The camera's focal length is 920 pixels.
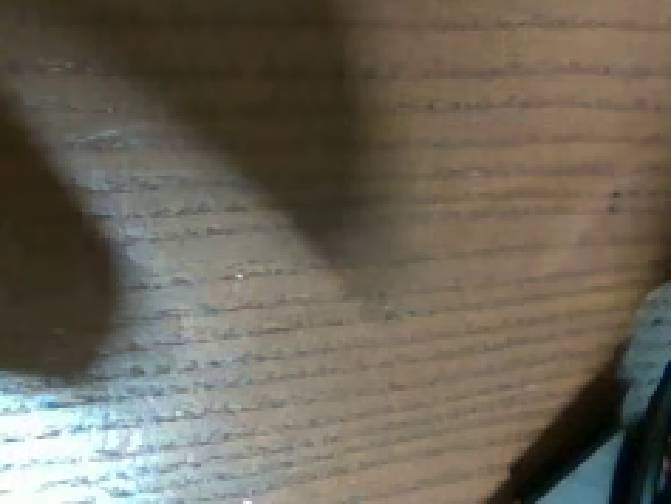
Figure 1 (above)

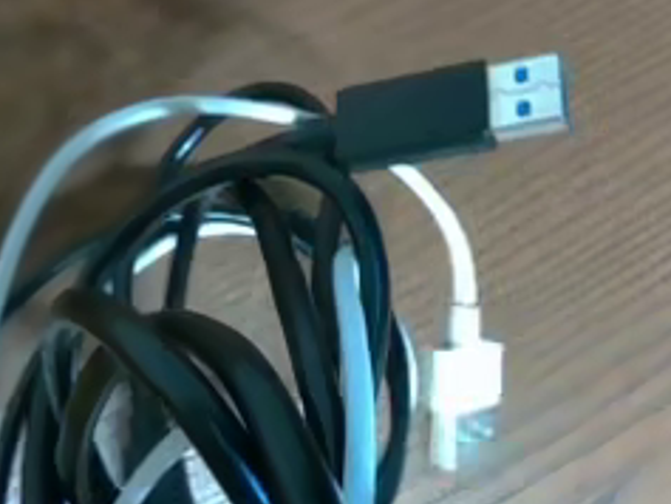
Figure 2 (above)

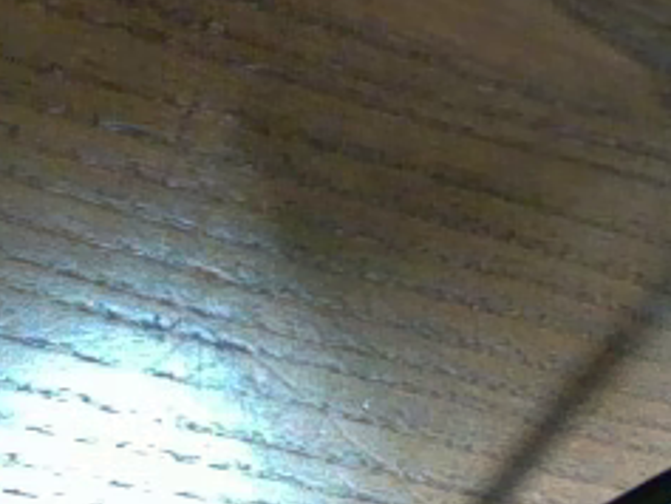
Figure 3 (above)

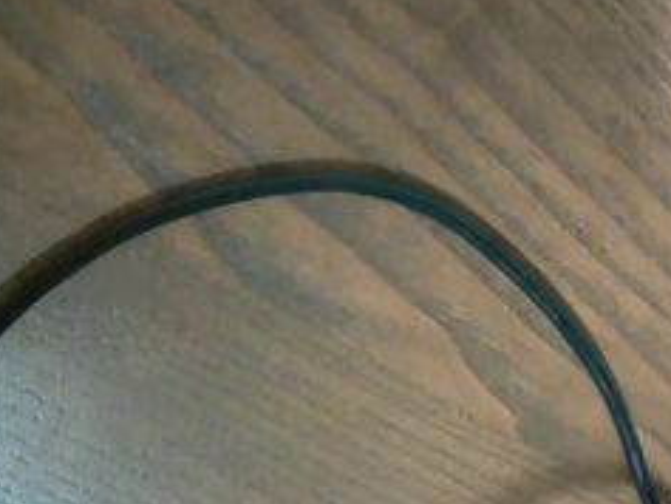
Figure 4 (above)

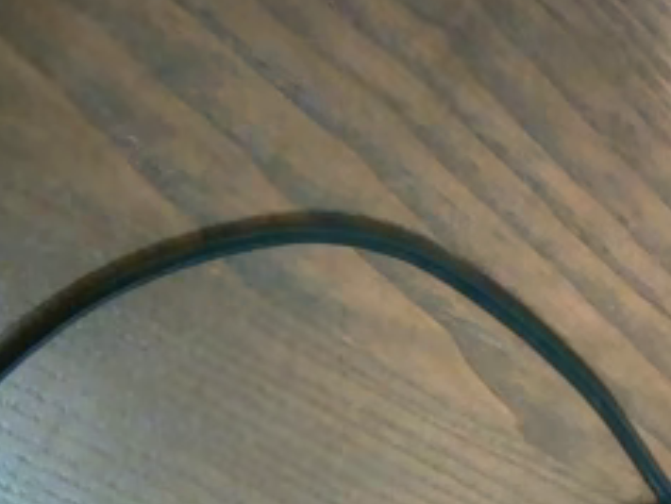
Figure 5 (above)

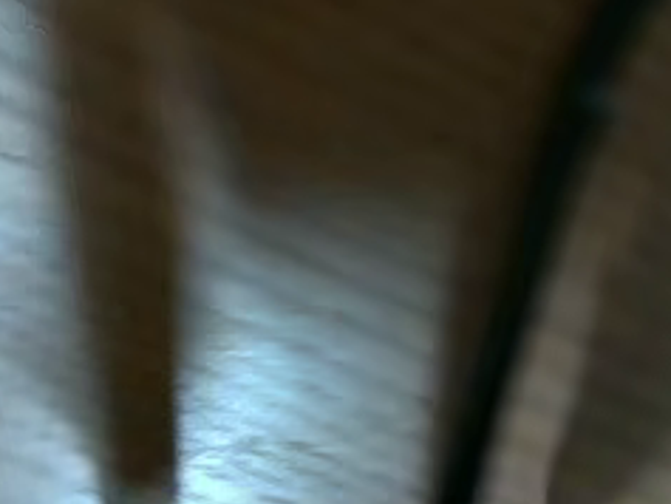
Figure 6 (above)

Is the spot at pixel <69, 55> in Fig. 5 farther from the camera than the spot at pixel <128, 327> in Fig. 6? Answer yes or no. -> yes
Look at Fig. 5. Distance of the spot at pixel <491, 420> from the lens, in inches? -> 8.9
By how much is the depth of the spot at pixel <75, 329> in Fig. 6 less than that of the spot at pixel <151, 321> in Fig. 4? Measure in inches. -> 4.1
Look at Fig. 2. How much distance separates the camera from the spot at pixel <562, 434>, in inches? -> 10.4
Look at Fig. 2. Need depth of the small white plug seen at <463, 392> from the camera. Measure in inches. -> 10.0
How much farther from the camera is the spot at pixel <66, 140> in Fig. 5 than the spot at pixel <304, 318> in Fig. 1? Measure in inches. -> 2.5
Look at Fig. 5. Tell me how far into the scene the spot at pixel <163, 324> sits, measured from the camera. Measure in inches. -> 7.7
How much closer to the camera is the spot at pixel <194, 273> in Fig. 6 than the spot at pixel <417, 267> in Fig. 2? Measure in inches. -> 6.5
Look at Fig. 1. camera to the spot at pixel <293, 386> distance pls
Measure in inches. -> 4.8
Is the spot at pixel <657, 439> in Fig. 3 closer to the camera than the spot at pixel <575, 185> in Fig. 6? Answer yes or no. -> no
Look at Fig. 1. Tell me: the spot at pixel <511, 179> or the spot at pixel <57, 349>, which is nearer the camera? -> spot at pixel <57, 349>
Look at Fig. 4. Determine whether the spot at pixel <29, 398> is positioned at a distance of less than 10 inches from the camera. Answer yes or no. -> yes
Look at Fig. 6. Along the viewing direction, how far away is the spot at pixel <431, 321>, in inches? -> 3.5
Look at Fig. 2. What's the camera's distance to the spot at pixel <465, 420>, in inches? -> 10.0
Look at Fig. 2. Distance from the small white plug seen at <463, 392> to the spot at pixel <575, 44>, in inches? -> 4.2
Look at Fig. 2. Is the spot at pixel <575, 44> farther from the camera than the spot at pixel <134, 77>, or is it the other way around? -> spot at pixel <575, 44>
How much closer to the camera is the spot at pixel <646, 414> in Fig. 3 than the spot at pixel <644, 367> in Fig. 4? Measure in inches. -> 5.3
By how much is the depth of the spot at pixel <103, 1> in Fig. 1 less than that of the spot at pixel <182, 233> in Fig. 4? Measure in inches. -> 4.0
